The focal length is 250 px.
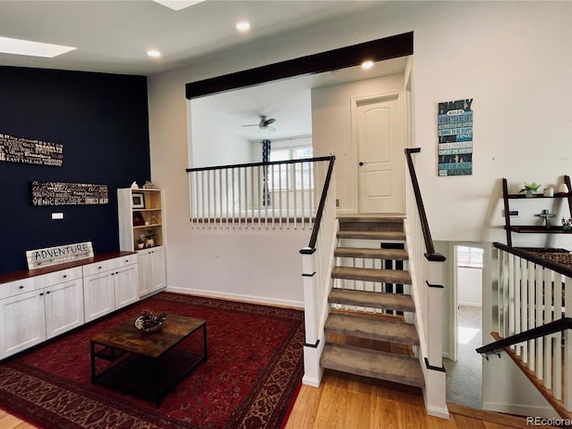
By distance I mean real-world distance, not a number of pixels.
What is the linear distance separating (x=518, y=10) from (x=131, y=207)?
5815mm

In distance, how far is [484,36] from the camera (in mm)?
2843

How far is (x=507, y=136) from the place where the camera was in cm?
283

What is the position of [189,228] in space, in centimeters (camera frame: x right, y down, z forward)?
(-175, 27, 455)

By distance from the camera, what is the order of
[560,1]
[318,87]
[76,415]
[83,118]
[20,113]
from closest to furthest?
[76,415] < [560,1] < [20,113] < [83,118] < [318,87]

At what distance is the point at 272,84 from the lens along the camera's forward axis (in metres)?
4.35

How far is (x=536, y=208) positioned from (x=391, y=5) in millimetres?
2958

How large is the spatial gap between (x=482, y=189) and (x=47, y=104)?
5.76 meters

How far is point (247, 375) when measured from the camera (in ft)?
7.60

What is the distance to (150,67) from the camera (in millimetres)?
4351

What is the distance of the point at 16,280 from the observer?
2715 millimetres

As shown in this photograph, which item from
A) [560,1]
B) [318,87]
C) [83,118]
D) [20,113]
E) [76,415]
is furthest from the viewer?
[318,87]

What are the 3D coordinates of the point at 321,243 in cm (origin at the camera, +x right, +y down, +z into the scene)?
(39, 32, 266)

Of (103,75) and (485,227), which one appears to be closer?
(485,227)

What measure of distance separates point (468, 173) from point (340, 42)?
2432 mm

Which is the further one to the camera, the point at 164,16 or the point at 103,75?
the point at 103,75

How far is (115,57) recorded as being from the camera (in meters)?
3.71

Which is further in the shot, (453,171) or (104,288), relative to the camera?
(104,288)

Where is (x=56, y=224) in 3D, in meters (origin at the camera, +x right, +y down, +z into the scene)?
(-3.22, 0.14, 3.53)

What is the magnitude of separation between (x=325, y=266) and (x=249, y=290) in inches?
71.7

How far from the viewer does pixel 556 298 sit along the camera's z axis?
1.93m

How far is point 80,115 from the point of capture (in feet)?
12.6

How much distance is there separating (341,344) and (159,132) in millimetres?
4738
